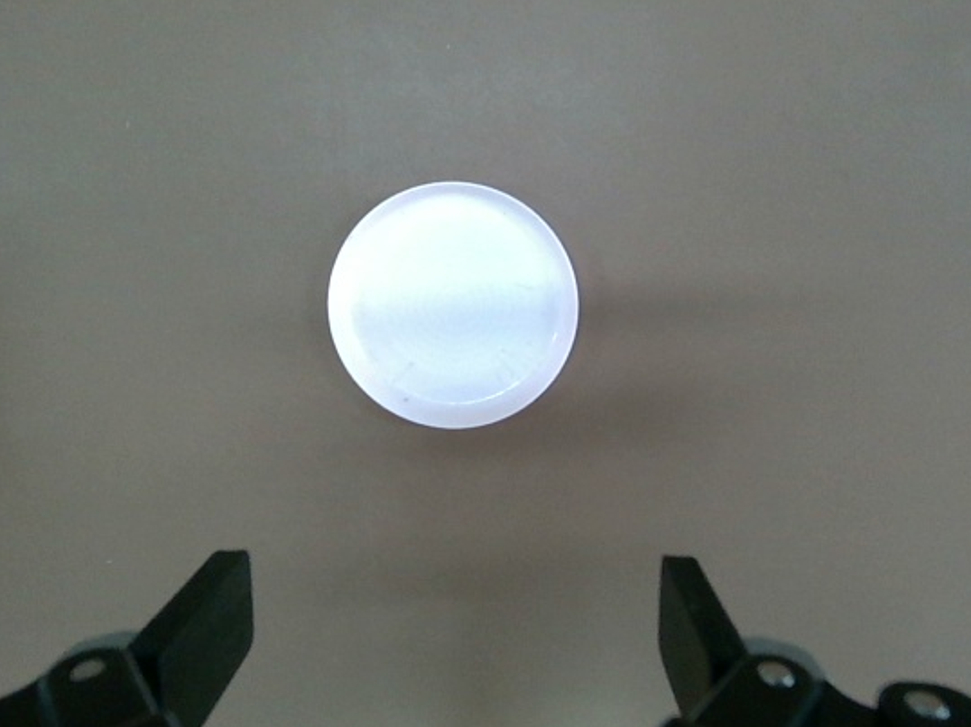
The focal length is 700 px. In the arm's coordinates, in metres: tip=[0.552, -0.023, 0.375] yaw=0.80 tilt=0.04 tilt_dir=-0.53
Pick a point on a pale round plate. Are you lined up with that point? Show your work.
Pale round plate: pixel (453, 302)
Spot straight below the gripper: (484, 323)
Offset right in the image ≈ -0.023 m
Offset up in the image ≈ 0.017 m
Image right, in the arm's axes = (cos(yaw), sin(yaw)) = (cos(0.80), sin(0.80)) = (0.697, 0.717)
Image up, in the arm's axes = (-sin(yaw), cos(yaw)) = (-0.717, 0.697)
Move = offset right · image right + offset up · image up = -0.023 · (0.697, 0.717) + 0.017 · (-0.717, 0.697) = (-0.028, -0.005) m
Goal = tip + move = (0.552, -0.023) + (-0.028, -0.005) = (0.524, -0.028) m
Length of the move = √((-0.028)² + (-0.005)²) = 0.028 m
Lined up (within 0.02 m)? 0.028 ≥ 0.02, so no
